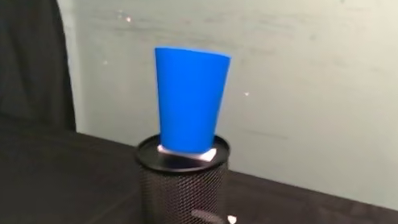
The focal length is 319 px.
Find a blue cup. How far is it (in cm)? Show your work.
Pixel: (189, 101)
Endpoints: (185, 153), (192, 50)
Apparent span = sqrt((192 - 185)^2 + (153 - 50)^2) = 103 px
True span: about 8.2 cm
Distance from the camera = focal length * true span / apparent span = 319 * 8.2 / 103 = 25.4 cm
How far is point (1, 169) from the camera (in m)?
0.42
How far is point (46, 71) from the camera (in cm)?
80.9
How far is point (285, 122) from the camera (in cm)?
72.2
